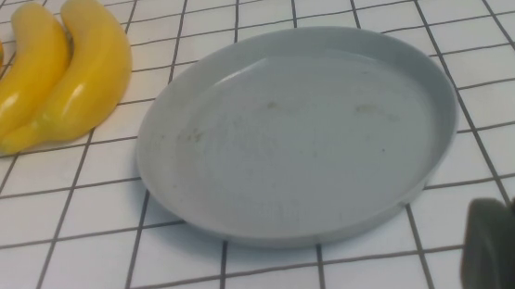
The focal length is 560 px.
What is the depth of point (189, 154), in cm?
35.8
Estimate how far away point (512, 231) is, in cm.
8.5
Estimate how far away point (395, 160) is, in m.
0.322
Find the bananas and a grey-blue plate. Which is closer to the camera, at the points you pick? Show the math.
Bananas: pixel (65, 70), depth: about 41.6 cm
Grey-blue plate: pixel (297, 131), depth: about 35.6 cm
Depths: 35.6 < 41.6
Answer: grey-blue plate
